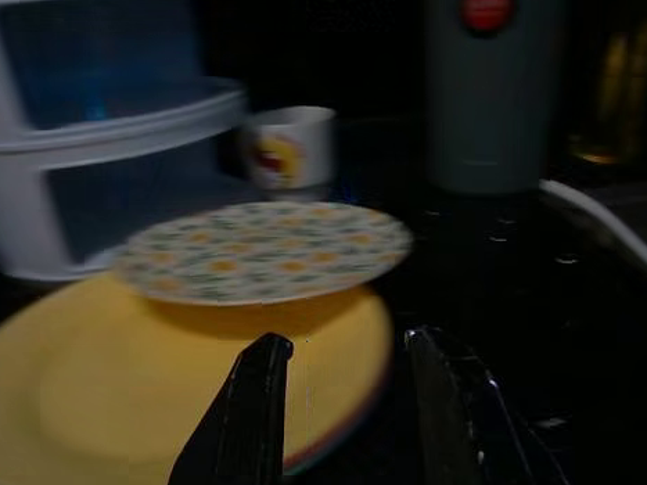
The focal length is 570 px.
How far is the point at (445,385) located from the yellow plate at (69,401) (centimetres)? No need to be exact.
23 cm
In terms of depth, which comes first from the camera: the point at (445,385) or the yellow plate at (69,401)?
The point at (445,385)
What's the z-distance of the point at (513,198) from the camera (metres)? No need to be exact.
0.51 m
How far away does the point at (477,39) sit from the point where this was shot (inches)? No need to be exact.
18 in
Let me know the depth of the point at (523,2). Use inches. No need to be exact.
18 in
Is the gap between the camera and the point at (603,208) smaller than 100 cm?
Yes
